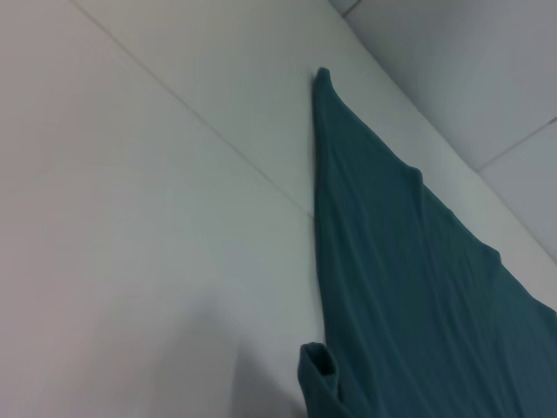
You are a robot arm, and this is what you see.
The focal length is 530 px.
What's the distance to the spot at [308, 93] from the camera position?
55.3 cm.

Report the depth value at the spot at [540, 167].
101.9 cm.

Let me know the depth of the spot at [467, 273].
60.5 cm.

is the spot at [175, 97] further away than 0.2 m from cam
Yep.

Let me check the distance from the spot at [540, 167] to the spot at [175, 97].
88.7 cm.

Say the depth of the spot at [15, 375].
17.0 cm.

